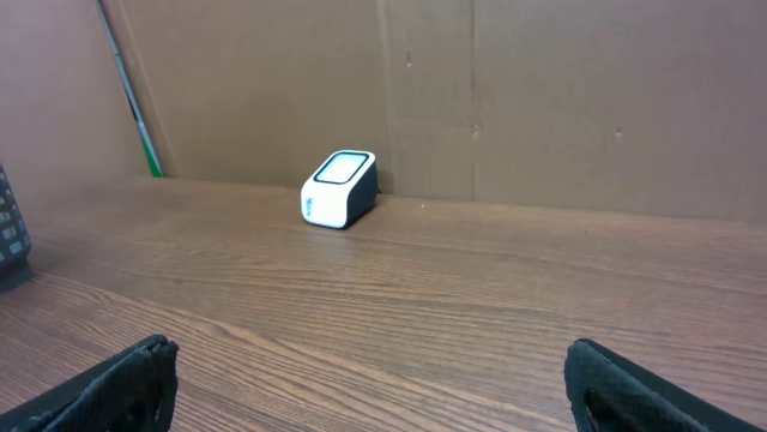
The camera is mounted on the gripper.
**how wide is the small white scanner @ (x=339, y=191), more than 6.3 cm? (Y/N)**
Y

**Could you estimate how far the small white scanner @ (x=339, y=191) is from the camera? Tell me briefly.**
In camera coordinates, the small white scanner @ (x=339, y=191) has a depth of 0.582 m.

